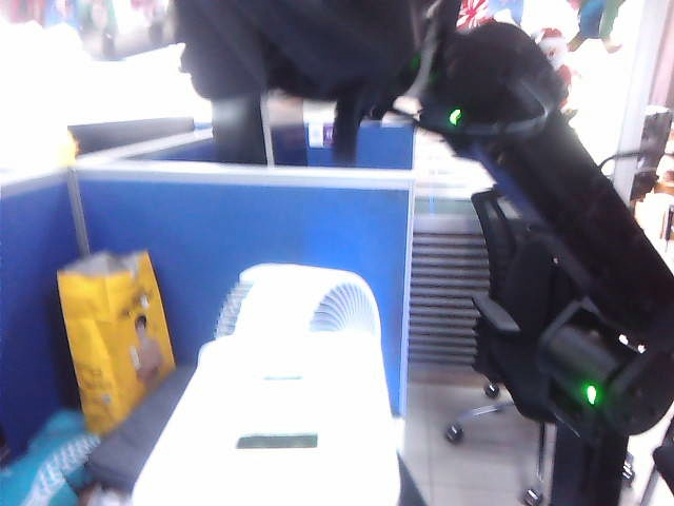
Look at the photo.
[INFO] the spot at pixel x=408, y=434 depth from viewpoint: 2.01 meters
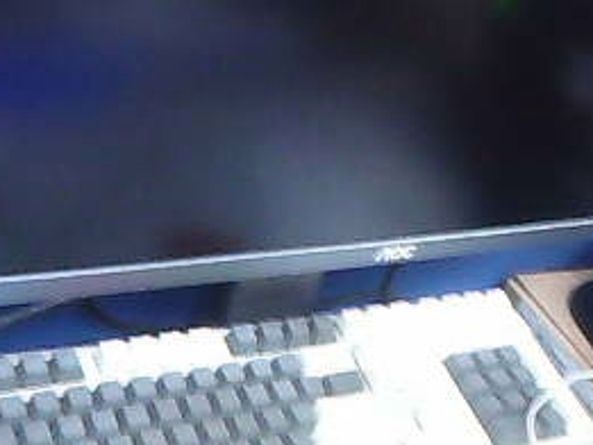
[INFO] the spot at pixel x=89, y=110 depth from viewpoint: 0.41 meters
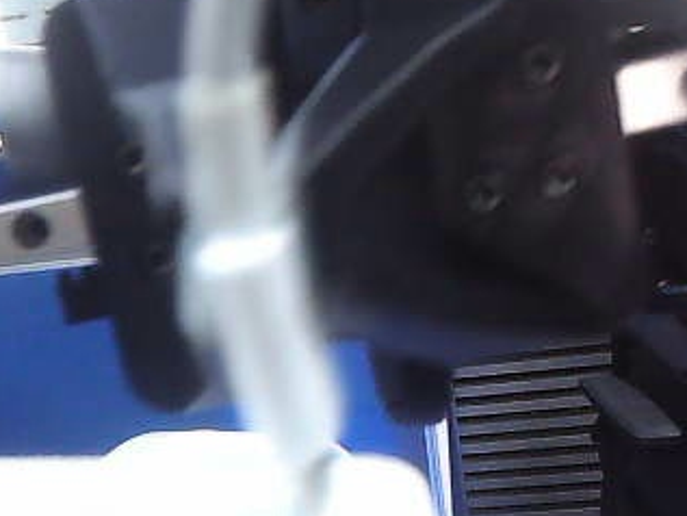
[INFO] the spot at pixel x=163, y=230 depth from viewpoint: 0.14 meters
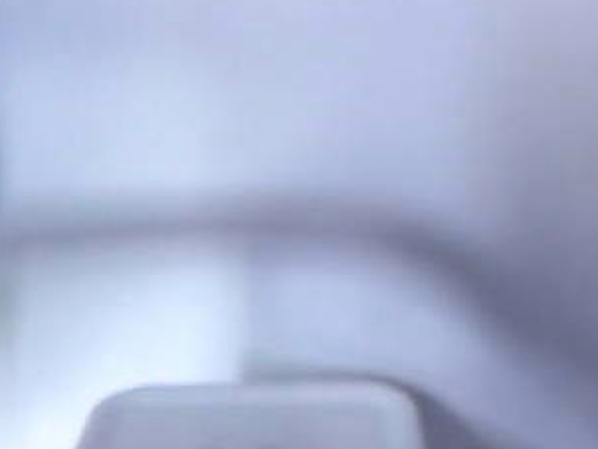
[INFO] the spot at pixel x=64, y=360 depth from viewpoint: 0.12 meters
